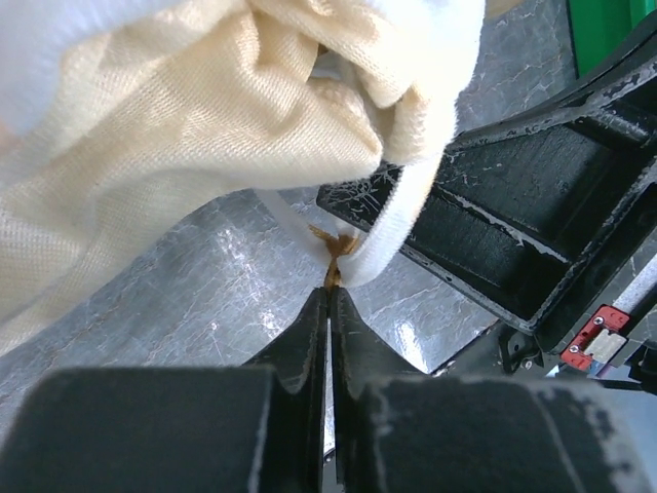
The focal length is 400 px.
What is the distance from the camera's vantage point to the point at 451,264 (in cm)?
13.1

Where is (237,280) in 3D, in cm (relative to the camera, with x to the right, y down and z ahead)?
(-5.4, 1.9, 22.5)

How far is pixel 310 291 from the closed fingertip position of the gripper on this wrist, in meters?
0.101

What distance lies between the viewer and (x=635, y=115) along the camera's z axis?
10.4 centimetres

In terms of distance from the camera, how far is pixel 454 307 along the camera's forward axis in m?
0.317

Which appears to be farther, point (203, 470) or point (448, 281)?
point (448, 281)

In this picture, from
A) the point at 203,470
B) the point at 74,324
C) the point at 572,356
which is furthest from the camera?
the point at 74,324

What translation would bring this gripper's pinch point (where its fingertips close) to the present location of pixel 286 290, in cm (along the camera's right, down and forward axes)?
(-2.6, 0.6, 9.2)

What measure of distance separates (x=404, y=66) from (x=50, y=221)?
72mm

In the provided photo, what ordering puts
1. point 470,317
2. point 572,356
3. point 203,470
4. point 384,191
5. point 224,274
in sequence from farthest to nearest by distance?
point 470,317 > point 224,274 > point 384,191 > point 572,356 > point 203,470

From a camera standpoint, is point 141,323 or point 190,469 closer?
point 190,469

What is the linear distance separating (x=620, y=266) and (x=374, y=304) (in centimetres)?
18.5

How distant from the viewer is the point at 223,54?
0.067 meters

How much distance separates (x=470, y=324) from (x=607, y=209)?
237 millimetres

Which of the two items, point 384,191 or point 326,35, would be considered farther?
point 384,191

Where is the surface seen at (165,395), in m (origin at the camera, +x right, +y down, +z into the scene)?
(-0.014, 0.012, 0.032)

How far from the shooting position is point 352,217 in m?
0.137

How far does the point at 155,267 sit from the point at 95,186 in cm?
14.3

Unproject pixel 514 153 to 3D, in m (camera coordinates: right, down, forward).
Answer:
(0.054, -0.028, 0.119)

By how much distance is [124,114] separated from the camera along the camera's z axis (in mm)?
67

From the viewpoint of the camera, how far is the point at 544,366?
1.200 ft

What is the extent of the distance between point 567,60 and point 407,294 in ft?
0.830

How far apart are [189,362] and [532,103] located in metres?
0.322

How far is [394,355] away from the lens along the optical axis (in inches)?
3.41

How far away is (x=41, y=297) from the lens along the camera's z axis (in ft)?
0.275

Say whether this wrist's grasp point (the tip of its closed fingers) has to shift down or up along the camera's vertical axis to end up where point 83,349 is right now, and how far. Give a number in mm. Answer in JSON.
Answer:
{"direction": "down", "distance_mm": 29}

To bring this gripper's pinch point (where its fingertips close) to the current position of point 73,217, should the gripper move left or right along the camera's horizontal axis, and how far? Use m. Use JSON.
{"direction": "left", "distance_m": 0.046}
